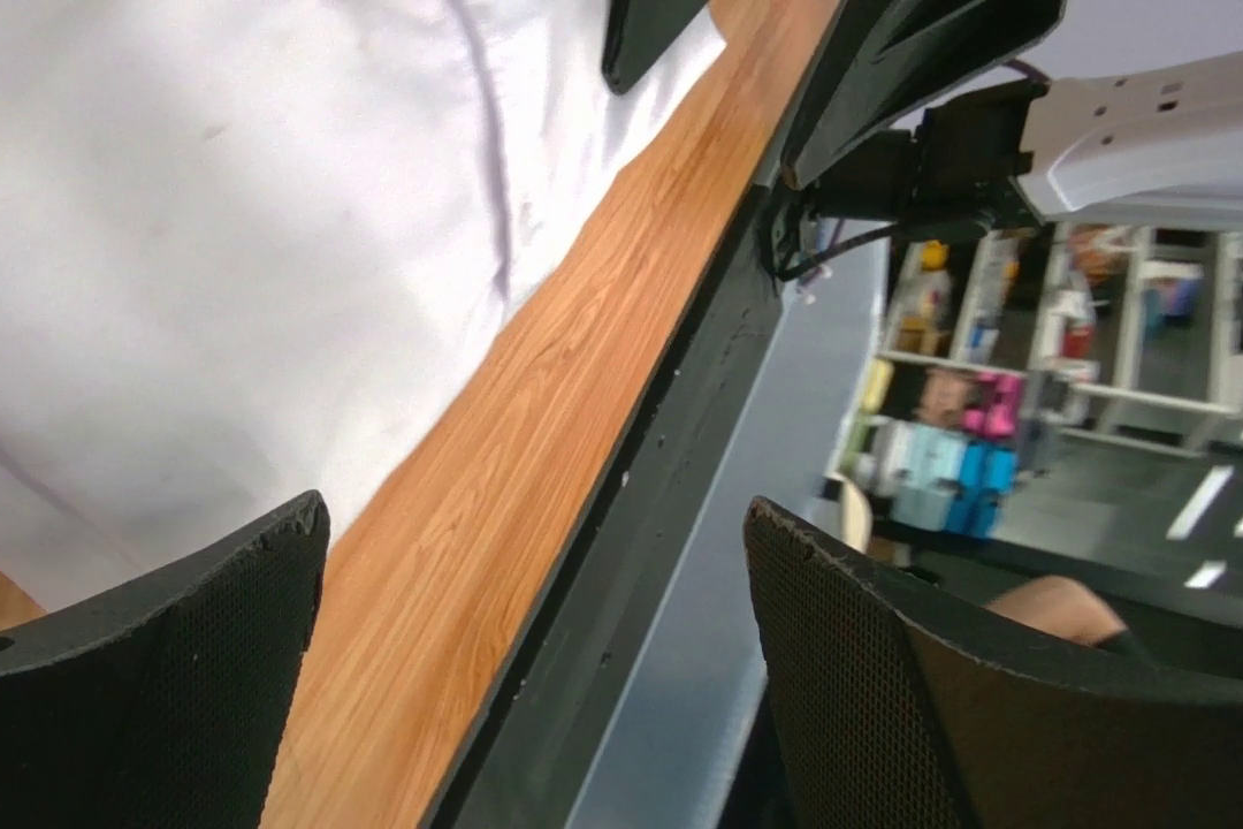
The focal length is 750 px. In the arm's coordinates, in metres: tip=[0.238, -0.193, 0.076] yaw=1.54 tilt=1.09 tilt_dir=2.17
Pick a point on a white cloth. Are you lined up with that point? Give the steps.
White cloth: at (187, 222)
Where the gripper would land if lowered vertically: (281, 440)
Gap right in the picture ≈ -0.020 m
Gap up in the picture ≈ 0.054 m
Picture right, in the arm's axes = (cos(yaw), sin(yaw)) = (cos(1.54), sin(1.54)) = (0.031, 1.000)
Picture up, in the arm's axes = (-sin(yaw), cos(yaw)) = (-1.000, 0.031)
Move = gap right * picture right + gap up * picture up = -0.020 * (0.031, 1.000) + 0.054 * (-1.000, 0.031) = (-0.055, -0.018) m
New position = tip + move = (0.238, -0.193) + (-0.055, -0.018) = (0.183, -0.211) m
Length of the move = sqrt((-0.055)^2 + (-0.018)^2) = 0.058 m
Lined up (within 0.02 m)? 0.058 >= 0.02, so no
